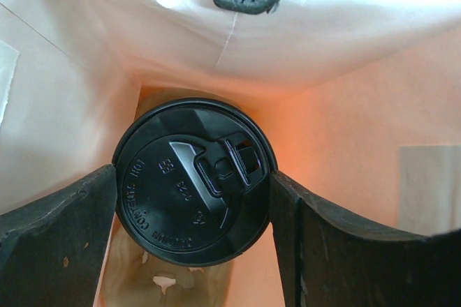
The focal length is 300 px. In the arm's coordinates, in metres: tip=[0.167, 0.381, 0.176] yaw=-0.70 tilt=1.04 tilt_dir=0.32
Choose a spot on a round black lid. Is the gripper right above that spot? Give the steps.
Round black lid: pixel (190, 147)
Going straight down, the gripper lands at: (191, 174)
Error right in the image ≈ -0.002 m
Error up in the image ≈ 0.014 m
Image right, in the arm's axes = (cos(yaw), sin(yaw)) = (cos(-0.70), sin(-0.70)) = (0.765, -0.644)
Image up, in the arm's axes = (-sin(yaw), cos(yaw)) = (0.644, 0.765)
Move = error right · image right + error up · image up = -0.002 · (0.765, -0.644) + 0.014 · (0.644, 0.765) = (0.007, 0.012) m
New position = tip + move = (0.167, 0.381) + (0.007, 0.012) = (0.174, 0.393) m
Distance to move = √(0.007² + 0.012²) = 0.014 m
Lined up (within 0.02 m)? 0.014 < 0.02, so yes
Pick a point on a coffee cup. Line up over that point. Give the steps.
Coffee cup: pixel (177, 213)
Going straight down, the gripper lands at: (191, 174)
Error right in the image ≈ -0.008 m
Error up in the image ≈ -0.018 m
Image right, in the arm's axes = (cos(yaw), sin(yaw)) = (cos(-0.70), sin(-0.70)) = (0.765, -0.644)
Image up, in the arm's axes = (-sin(yaw), cos(yaw)) = (0.644, 0.765)
Move = error right · image right + error up · image up = -0.008 · (0.765, -0.644) + (-0.018) · (0.644, 0.765) = (-0.018, -0.009) m
New position = tip + move = (0.167, 0.381) + (-0.018, -0.009) = (0.149, 0.372) m
Distance to move = √((-0.018)² + (-0.009)²) = 0.02012 m
Lined up to begin with (within 0.02 m)? 0.02012 ≥ 0.02, so no
